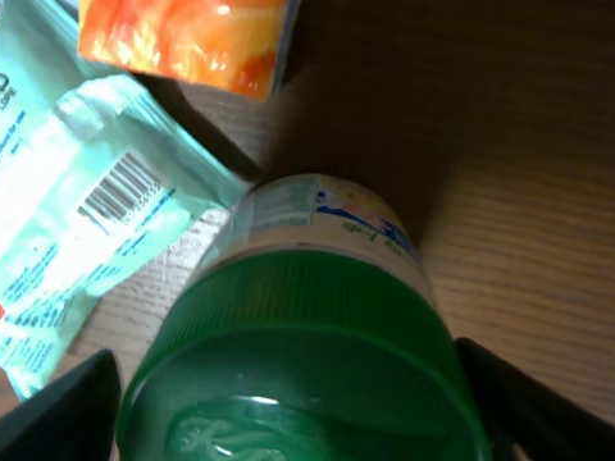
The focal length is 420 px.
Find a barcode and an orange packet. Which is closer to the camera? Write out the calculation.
Barcode: pixel (127, 190), depth ≈ 12.1 cm
Orange packet: pixel (212, 42), depth ≈ 9.8 cm
Compare the depths: 9.8 < 12.1
Answer: orange packet
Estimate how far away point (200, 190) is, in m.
0.127
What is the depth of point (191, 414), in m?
0.076
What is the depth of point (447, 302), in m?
0.148
